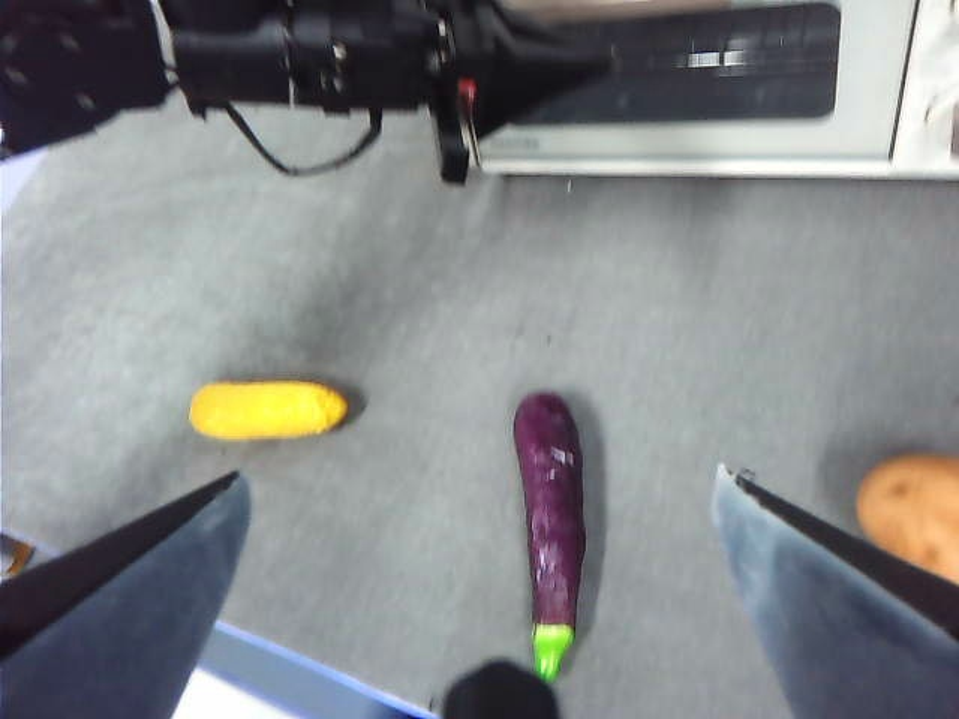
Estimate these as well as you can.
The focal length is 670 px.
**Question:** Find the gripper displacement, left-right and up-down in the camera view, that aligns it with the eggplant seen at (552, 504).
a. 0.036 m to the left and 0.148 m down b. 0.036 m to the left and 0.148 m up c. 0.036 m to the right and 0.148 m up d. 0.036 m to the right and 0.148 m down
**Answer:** d

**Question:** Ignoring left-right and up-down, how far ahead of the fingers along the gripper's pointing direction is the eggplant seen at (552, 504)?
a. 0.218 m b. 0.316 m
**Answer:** a

